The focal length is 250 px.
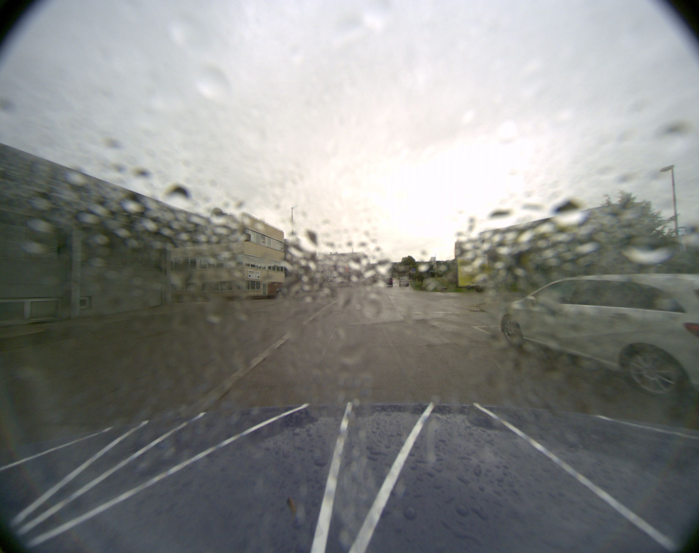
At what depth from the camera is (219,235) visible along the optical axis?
16864mm

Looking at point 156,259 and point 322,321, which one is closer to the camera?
point 322,321

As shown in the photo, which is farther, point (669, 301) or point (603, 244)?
point (603, 244)

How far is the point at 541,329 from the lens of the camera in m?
4.78

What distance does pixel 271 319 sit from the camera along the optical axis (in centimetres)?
1028

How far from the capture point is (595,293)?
3.99 meters

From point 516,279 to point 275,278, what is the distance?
34889mm

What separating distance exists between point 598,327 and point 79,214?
18603mm

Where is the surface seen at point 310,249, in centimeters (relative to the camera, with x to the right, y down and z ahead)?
(-812, -606, 4962)

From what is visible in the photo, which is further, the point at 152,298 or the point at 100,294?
the point at 152,298

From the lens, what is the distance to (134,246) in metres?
14.3

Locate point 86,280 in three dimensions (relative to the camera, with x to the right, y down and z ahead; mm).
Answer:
(-12931, 59, 12014)

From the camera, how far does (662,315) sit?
301 centimetres

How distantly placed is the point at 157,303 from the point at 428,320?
16241 millimetres

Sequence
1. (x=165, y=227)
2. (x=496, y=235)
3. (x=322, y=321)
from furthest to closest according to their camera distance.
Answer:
(x=496, y=235)
(x=165, y=227)
(x=322, y=321)

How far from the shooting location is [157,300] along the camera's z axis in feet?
50.6

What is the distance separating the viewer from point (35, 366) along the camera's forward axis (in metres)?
5.06

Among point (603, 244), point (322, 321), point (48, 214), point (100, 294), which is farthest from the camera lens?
point (603, 244)

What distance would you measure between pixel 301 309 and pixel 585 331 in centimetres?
1132

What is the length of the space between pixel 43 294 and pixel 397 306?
17213mm

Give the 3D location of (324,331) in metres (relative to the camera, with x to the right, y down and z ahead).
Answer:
(-0.83, 1.68, 7.90)

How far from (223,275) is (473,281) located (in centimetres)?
2977

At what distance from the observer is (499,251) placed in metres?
37.3
